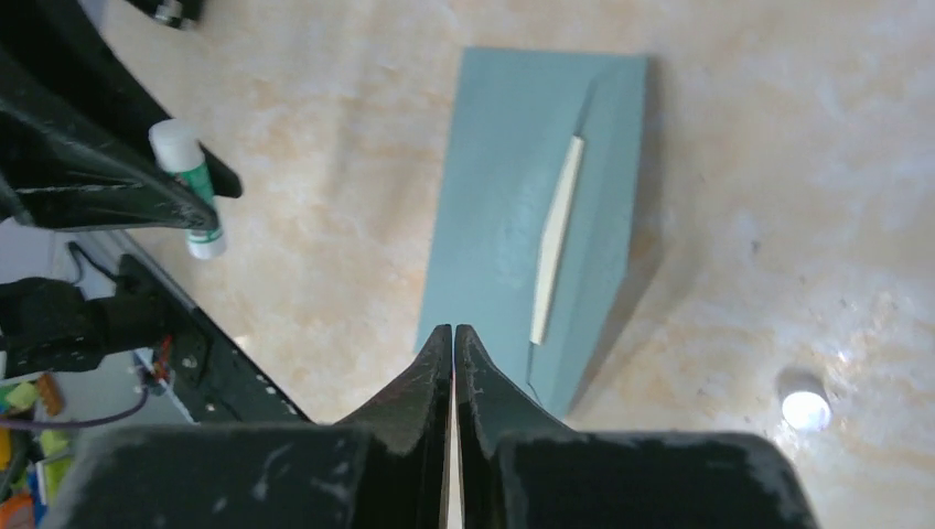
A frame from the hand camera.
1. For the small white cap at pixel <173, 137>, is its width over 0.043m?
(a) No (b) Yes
a
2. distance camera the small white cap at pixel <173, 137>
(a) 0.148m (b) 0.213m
b
